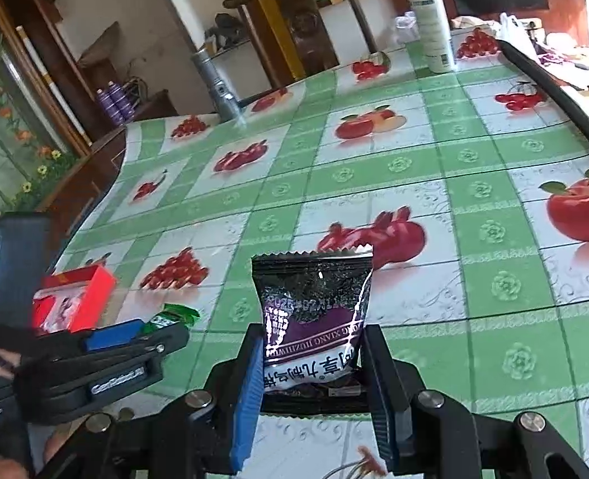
* **pixel (154, 324) camera depth:** 9.6 inches
* **camera-nearest of pixel (556, 273) and pixel (193, 175):** pixel (556, 273)
* **depth reading for pixel (113, 211):** 22.2 inches
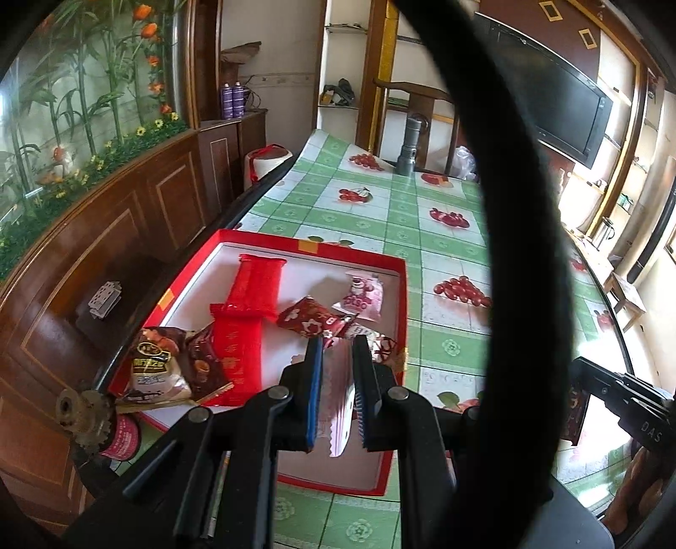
* **pixel (423, 262) camera depth:** 14.5 inches
* **camera-nearest of pixel (465, 213) and pixel (330, 287):** pixel (330, 287)
* **depth reading for pixel (279, 355):** 9.4 inches
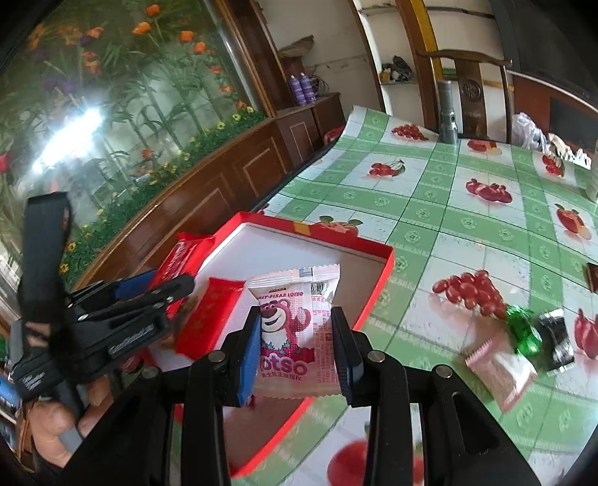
* **pixel (450, 280) camera depth:** 7.9 inches
* **camera-nearest of pixel (252, 94) and pixel (342, 88):** pixel (252, 94)
* **depth reading for pixel (120, 325):** 3.8 inches
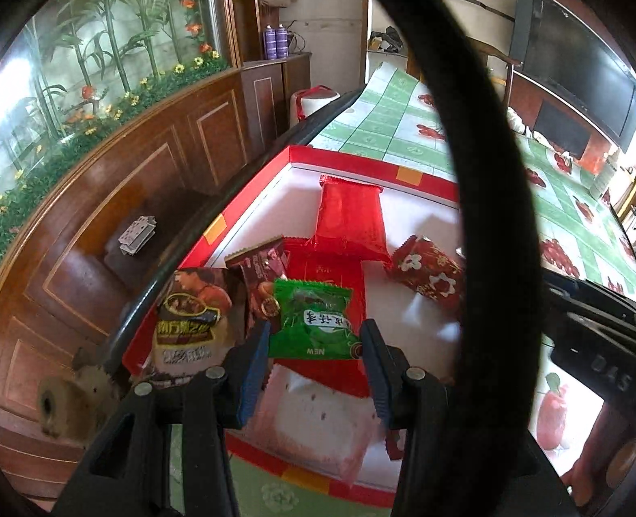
* **pixel (309, 309) camera depth:** 4.8 inches
* **camera-nearest of pixel (377, 470) and pixel (263, 92):** pixel (377, 470)
* **depth reading for pixel (298, 375):** 4.9 inches
